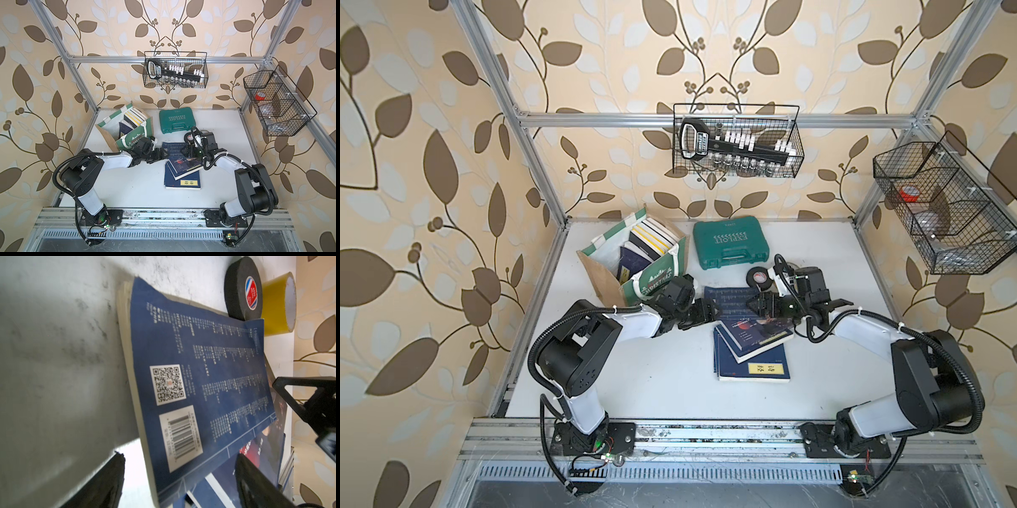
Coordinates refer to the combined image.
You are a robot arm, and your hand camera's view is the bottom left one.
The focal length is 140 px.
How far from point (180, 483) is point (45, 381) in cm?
9.7

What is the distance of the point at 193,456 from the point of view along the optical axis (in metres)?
0.099

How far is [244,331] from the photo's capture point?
6.94 inches

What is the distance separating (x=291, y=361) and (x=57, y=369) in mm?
573

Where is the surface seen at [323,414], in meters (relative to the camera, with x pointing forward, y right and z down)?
(0.186, 0.229, 0.045)

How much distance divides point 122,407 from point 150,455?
0.134ft

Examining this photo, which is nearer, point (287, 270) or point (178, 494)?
point (178, 494)

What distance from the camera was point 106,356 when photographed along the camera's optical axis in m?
0.100

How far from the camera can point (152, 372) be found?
94mm

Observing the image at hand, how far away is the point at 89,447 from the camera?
0.097 m

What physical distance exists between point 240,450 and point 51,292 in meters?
0.182

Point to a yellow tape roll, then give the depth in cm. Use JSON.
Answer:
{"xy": [278, 304], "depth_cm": 20.3}

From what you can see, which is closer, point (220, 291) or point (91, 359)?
point (91, 359)

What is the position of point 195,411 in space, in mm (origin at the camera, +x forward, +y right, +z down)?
(107, 22, 21)

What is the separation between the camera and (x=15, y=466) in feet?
0.256

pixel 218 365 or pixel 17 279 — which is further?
pixel 218 365

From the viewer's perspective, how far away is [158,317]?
104mm

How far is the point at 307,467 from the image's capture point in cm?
48.6

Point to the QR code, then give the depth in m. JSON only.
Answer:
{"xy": [168, 384], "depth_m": 0.099}
